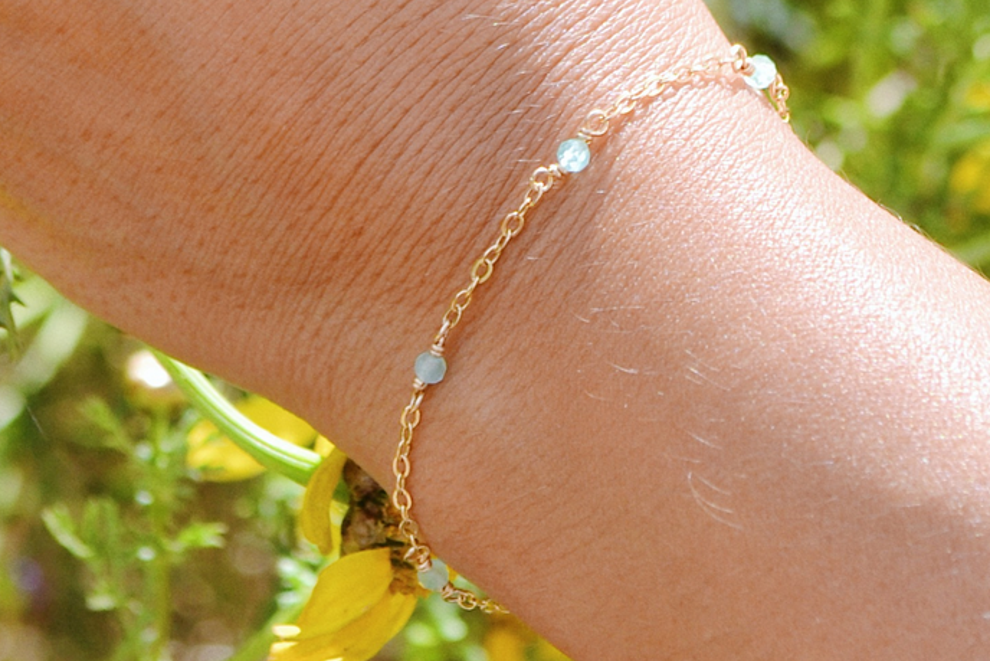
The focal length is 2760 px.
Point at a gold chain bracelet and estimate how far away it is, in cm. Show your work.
Pixel: (512, 226)
Edge pixels: (393, 526), (734, 43)
Apparent size = sqrt((734 - 393)^2 + (526 - 43)^2) = 591 px
Real size ≈ 5.5 cm
Depth = focal length * real size / apparent size = 2760 * 5.5 / 591 = 25.7 cm
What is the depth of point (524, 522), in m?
0.256
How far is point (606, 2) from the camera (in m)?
0.264
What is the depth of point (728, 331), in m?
0.251
